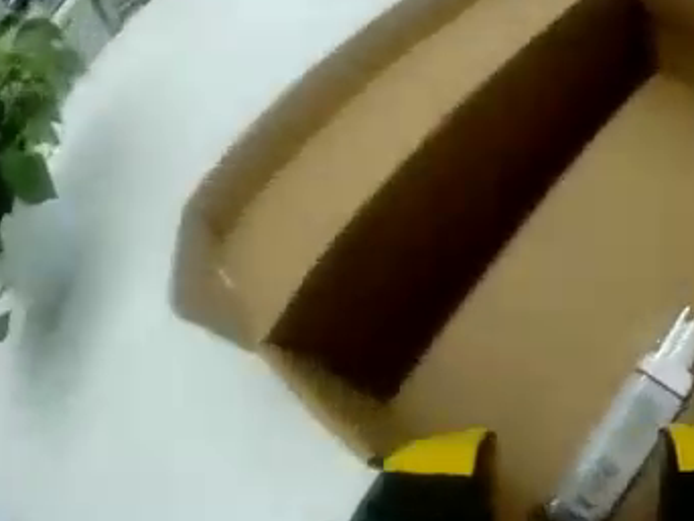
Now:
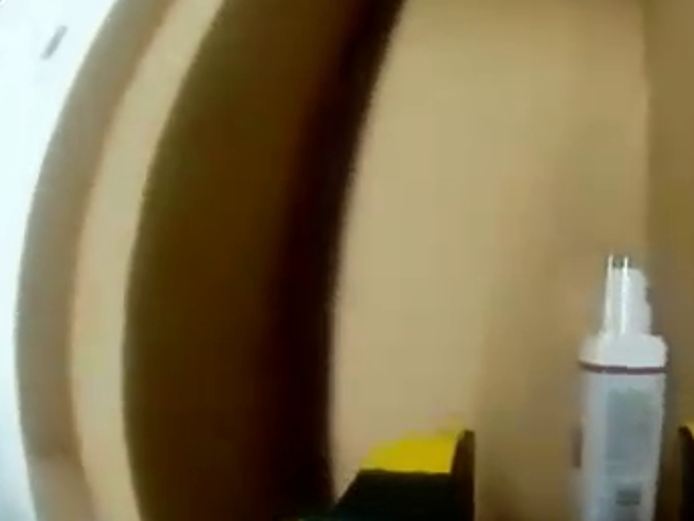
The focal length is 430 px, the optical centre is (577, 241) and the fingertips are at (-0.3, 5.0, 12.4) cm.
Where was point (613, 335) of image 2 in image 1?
[663, 356]
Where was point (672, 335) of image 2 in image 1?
out of view
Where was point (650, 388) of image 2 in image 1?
[666, 404]
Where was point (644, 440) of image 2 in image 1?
[641, 437]
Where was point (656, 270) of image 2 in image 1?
out of view
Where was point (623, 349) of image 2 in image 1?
[664, 369]
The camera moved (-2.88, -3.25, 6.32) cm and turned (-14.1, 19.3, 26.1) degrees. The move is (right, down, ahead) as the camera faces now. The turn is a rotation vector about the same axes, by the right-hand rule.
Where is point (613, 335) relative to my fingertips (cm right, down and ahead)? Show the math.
Same point in image 1: (663, 356)
Lens distortion: small
Without the rotation = (663, 356) rotated by (14.1, -19.3, -26.1) degrees = (537, 234)
Shift in y = 234 - 335 = -101 px
Pixels from centre = 234 - 241 = -7 px
Depth = (focal length * move down - pixels from centre * move ahead) / shift = (430 * (-3.25) - (-7) * 6.32) / (-101) = (-1397.5 - (-44.24)) / (-101) = -1353.26 / (-101) = 13.4 cm
Right of the camera = (x - centre x) * depth / focal length = (613 - 577) * 13.4 / 430 = 1.1 cm
Down from the camera = (y - centre y) * depth / focal length = (335 - 241) * 13.4 / 430 = 2.9 cm
Offset = (right, down, depth) - fingertips = (1.1, 2.9, 13.4) - (-0.3, 5.0, 12.4) = (1.4, -2.1, 1.0) cm
Is that point where the fingertips would close? no
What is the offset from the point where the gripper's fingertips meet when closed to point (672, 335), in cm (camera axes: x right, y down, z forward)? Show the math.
Same point in image 1: out of view, so can't triangulate
Depth ~ 14.6 cm
Right of the camera = (x - centre x) * depth / focal length = (672 - 577) * 14.6 / 430 = 3.2 cm
Down from the camera = (y - centre y) * depth / focal length = (335 - 241) * 14.6 / 430 = 3.2 cm
Offset = (right, down, depth) - fingertips = (3.2, 3.2, 14.6) - (-0.3, 5.0, 12.4) = (3.5, -1.8, 2.2) cm
Is that point where the fingertips would close? no
